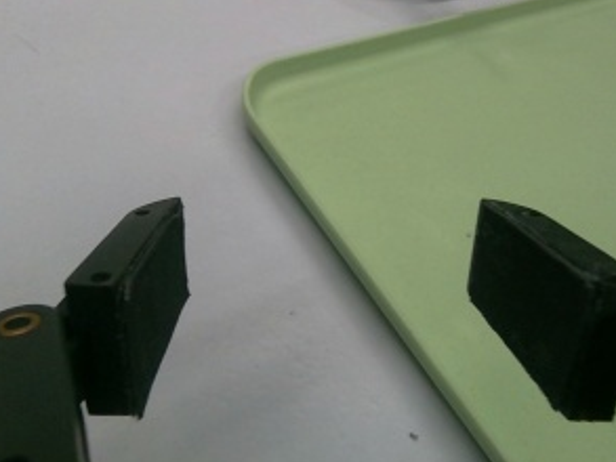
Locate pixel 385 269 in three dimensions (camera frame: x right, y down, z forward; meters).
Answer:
(0.031, 0.016, 0.186)

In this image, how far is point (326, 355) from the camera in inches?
6.46

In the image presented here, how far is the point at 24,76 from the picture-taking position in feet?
0.671

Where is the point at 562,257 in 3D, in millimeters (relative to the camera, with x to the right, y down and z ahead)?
(43, 4, 80)

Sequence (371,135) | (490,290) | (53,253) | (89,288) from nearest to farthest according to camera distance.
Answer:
(89,288), (490,290), (53,253), (371,135)

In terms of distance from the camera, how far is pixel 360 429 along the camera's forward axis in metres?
0.153

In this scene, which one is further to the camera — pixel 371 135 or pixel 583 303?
pixel 371 135

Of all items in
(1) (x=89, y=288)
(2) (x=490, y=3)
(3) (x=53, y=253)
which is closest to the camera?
(1) (x=89, y=288)

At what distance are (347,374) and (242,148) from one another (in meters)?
0.110

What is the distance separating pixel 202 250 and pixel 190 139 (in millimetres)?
59

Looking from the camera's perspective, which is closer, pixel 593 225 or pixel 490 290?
pixel 490 290

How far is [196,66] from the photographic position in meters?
0.234

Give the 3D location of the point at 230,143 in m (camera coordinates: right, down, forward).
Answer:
(-0.036, -0.040, 0.209)

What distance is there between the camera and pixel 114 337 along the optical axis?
0.068 m

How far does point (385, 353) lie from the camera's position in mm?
169

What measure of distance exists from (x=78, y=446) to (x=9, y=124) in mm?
187

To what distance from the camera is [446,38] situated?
29.2 centimetres

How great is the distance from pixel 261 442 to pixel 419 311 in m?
0.076

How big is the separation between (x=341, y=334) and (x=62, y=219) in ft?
0.376

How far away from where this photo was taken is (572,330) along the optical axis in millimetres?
77

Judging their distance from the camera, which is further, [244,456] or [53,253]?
[53,253]

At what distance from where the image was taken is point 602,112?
0.938 feet
